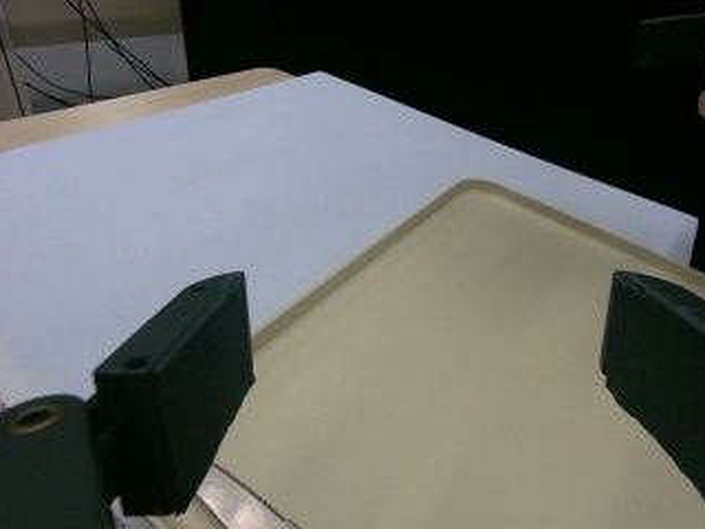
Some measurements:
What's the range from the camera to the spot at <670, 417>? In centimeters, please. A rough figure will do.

I'd say 7 cm.

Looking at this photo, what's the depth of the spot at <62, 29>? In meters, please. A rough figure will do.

Around 1.60 m.

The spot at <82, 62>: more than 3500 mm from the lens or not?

No

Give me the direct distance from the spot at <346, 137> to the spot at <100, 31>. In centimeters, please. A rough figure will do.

Around 146 cm, point to point.

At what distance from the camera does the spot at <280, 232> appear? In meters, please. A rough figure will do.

0.37 m.

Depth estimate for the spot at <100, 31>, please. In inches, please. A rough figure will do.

It's 62 in away.

